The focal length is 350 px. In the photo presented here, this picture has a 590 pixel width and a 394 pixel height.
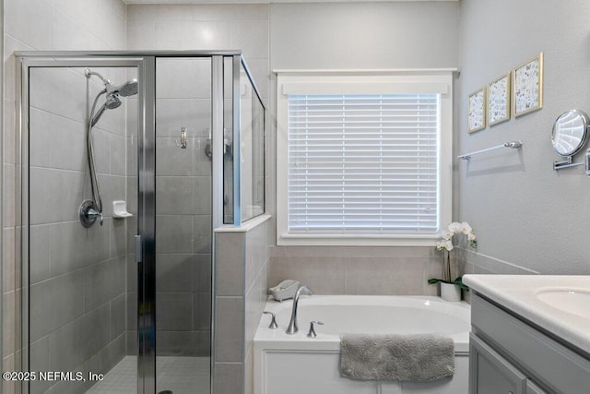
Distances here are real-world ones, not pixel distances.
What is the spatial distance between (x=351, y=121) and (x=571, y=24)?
133 cm

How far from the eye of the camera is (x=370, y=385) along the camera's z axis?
1737 mm

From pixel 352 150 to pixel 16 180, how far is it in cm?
196

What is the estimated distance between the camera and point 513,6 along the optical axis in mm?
1832

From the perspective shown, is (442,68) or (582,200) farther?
(442,68)

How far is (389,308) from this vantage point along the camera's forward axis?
239cm

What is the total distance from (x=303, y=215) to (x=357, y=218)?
0.39 metres

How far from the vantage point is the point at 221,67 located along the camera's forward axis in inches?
63.5

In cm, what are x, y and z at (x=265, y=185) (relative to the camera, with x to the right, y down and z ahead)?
(-21, -9, 253)

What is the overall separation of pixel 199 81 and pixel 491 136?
1.67 m

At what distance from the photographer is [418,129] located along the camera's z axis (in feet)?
8.29

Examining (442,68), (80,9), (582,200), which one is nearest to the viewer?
(582,200)

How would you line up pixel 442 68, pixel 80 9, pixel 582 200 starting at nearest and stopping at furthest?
pixel 582 200
pixel 80 9
pixel 442 68

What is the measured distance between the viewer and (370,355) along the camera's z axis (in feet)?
5.65

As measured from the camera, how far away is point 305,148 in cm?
255

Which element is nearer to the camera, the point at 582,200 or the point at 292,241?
the point at 582,200

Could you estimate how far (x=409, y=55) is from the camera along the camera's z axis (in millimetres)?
2516

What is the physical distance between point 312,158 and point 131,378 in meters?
1.71

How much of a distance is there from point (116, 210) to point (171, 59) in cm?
73

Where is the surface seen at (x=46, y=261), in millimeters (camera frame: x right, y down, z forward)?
(-1163, 302, 1625)

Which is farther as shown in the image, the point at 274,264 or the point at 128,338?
the point at 274,264

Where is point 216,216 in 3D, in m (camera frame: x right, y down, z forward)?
(-0.37, 0.09, 1.61)

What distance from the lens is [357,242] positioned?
2.53 metres
